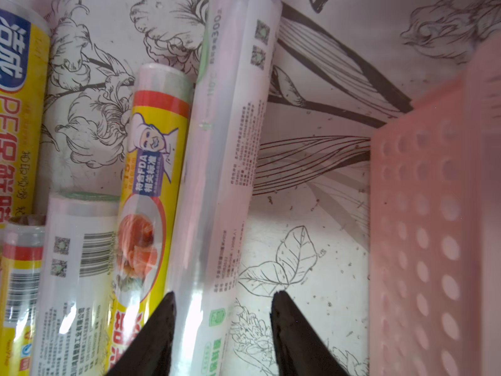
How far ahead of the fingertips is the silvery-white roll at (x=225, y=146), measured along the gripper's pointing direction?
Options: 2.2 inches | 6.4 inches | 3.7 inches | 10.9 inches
2.2 inches
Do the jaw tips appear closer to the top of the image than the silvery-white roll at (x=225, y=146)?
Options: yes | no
no
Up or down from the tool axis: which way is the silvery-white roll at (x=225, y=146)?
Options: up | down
up
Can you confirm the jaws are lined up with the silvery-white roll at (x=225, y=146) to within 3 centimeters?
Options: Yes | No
No
